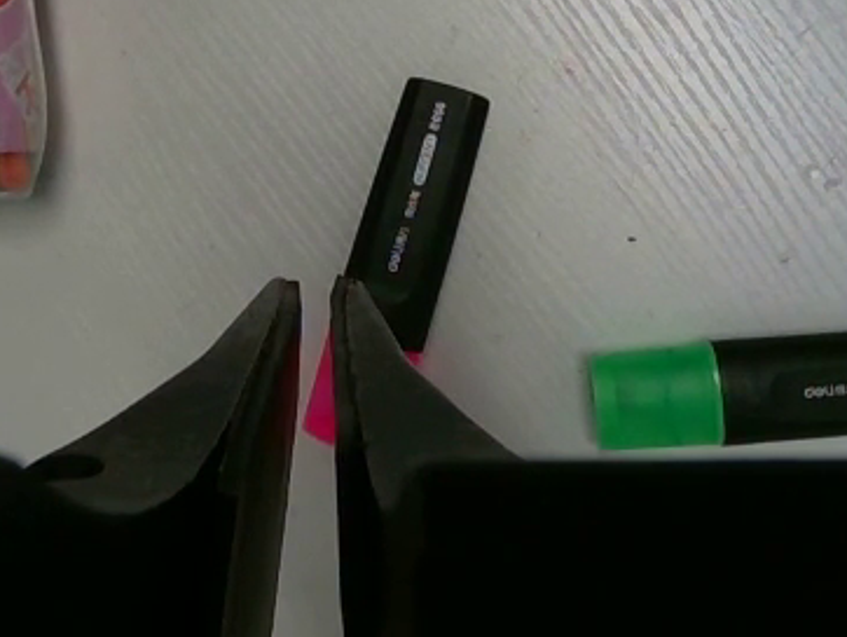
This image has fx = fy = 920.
### Hey, is the green-ended marker located at 724,392 within 6 centimeters of your fingertips right now? True or false?
false

### What depth does the camera see the magenta-ended marker located at 412,211 at in centimetres?
25.0

### What lateral correction lines the TCP up with the magenta-ended marker located at 412,211 in centimetres?
2.2 right

